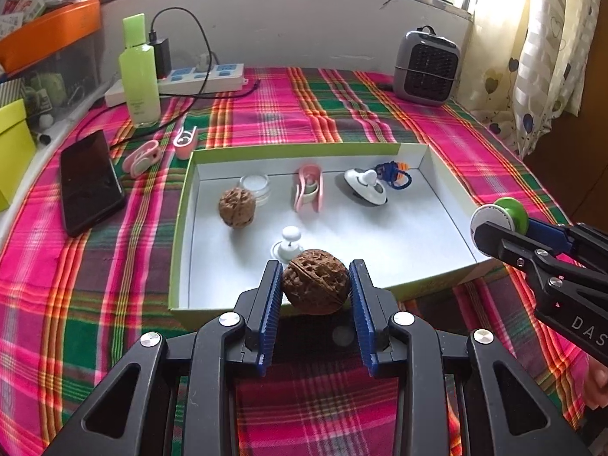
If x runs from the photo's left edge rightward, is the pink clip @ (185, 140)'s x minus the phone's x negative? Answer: no
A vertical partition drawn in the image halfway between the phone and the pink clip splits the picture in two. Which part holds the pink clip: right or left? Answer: right
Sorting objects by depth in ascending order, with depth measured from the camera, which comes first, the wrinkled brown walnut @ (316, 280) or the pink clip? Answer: the wrinkled brown walnut
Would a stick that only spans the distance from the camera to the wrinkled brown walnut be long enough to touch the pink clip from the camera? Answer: no
